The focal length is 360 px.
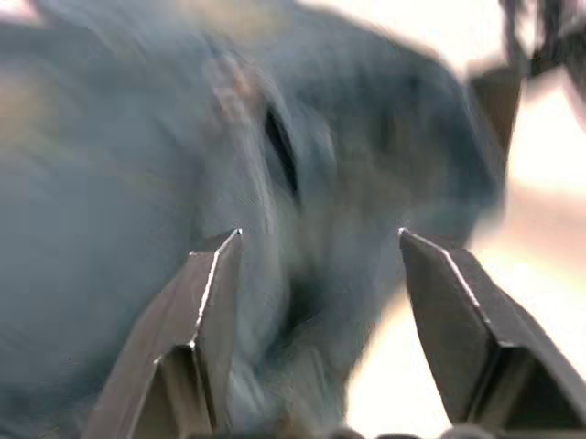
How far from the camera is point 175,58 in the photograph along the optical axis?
0.214 meters

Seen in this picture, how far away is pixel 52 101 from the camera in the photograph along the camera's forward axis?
18.3cm

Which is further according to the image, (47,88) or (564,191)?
(564,191)

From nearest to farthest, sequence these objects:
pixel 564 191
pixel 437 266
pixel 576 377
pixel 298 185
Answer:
1. pixel 576 377
2. pixel 437 266
3. pixel 298 185
4. pixel 564 191

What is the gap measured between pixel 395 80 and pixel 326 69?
4.2 cm

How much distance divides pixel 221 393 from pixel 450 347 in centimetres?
4.5

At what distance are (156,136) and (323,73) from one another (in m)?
0.099

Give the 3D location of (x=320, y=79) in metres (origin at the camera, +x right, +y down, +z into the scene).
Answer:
(0.017, -0.077, 0.205)

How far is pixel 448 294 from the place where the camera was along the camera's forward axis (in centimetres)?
7.0

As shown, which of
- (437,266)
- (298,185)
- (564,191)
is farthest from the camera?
(564,191)

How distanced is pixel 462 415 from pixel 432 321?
18 millimetres

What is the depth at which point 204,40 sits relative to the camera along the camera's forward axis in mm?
235

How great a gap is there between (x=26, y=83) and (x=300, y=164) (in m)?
0.145

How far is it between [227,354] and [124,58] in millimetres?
198

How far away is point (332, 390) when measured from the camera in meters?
0.117

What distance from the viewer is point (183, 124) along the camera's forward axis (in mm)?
182

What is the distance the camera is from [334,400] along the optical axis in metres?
0.115

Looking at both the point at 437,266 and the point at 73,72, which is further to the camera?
the point at 73,72

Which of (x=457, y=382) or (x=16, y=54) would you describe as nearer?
(x=457, y=382)

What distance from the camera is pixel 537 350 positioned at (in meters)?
0.056

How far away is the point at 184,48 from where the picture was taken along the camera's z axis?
22.2 centimetres

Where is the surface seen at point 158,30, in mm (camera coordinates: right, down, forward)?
(-84, -119, 233)

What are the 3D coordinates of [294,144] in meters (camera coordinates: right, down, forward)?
(0.002, -0.035, 0.176)
